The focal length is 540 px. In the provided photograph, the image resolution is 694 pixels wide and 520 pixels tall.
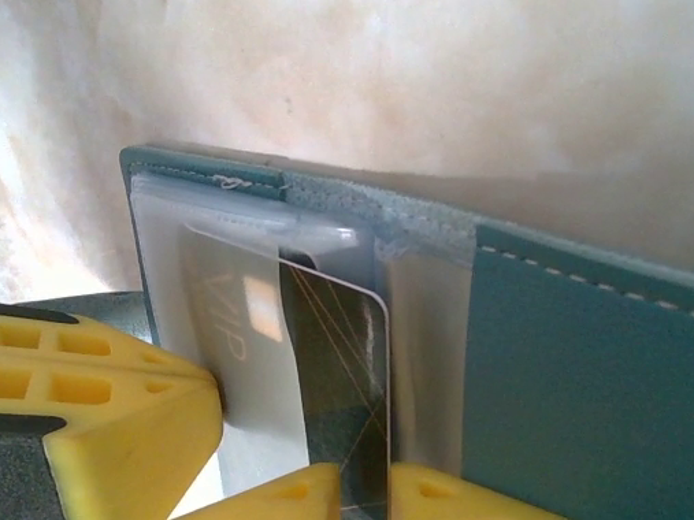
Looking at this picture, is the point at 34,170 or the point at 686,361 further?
the point at 34,170

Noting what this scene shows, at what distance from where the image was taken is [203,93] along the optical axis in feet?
0.355

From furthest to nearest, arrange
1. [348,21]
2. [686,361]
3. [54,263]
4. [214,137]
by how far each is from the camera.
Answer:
[54,263]
[214,137]
[348,21]
[686,361]

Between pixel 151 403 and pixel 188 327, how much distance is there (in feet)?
0.082

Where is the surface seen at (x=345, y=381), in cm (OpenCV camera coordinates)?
(0.0, 2.0, 8.9)

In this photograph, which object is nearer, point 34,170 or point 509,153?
point 509,153

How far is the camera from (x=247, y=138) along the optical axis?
0.339 ft

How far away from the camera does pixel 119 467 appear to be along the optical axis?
9.0 cm

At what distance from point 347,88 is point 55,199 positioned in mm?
141

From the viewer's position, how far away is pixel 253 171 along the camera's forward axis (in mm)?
101

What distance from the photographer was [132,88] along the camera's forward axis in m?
0.126

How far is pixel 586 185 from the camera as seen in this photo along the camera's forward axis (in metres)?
0.063

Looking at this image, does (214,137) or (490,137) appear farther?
(214,137)

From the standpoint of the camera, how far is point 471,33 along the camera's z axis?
0.219 ft

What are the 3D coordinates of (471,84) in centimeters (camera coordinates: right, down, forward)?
(1.6, -2.2, 6.9)

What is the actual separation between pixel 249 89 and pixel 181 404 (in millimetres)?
61

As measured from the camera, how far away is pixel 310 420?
0.097 metres

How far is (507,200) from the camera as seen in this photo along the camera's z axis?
0.230 ft

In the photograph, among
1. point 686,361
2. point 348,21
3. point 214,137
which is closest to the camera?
point 686,361

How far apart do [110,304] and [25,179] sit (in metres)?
0.079

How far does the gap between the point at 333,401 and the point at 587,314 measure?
1.86 inches

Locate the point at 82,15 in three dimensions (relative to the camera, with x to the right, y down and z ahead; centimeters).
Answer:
(-6.3, -5.8, 13.1)

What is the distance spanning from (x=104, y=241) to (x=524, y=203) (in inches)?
5.43
